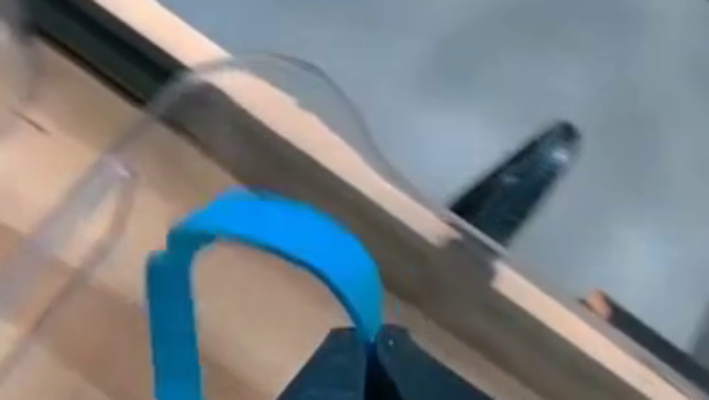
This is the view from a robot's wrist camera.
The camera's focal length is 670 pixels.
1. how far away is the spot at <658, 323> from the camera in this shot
about 1.316 m
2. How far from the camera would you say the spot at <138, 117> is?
about 0.267 m
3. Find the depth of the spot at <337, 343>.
about 0.095 m
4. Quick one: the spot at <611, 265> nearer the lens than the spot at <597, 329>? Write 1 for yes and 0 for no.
0
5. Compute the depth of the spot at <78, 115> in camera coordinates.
about 0.261 m
